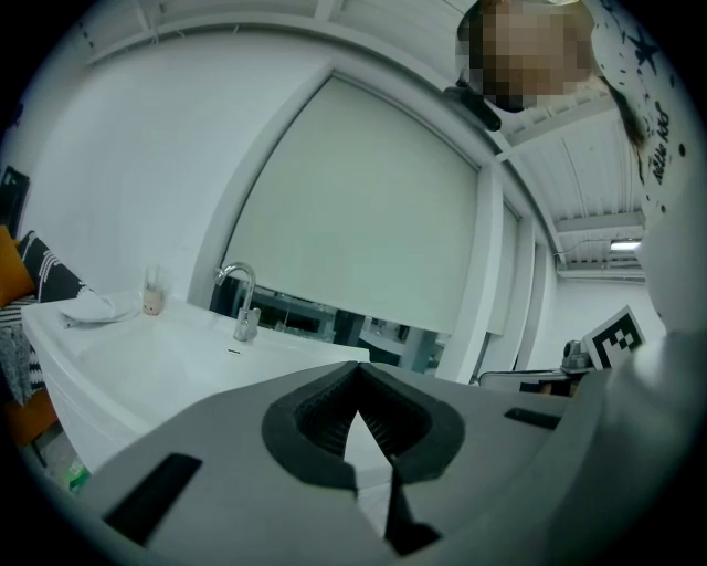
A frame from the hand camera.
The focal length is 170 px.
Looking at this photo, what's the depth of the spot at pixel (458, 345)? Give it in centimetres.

88.4 centimetres from the camera.

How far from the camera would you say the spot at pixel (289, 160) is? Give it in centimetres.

Looks like 61.9 centimetres.

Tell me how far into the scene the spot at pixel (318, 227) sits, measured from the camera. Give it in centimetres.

Roughly 68.2 centimetres from the viewpoint.

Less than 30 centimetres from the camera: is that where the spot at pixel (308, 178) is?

No.

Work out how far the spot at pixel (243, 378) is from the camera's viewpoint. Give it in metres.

It's roughly 0.329 metres from the lens.

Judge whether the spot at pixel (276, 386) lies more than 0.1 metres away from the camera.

No.

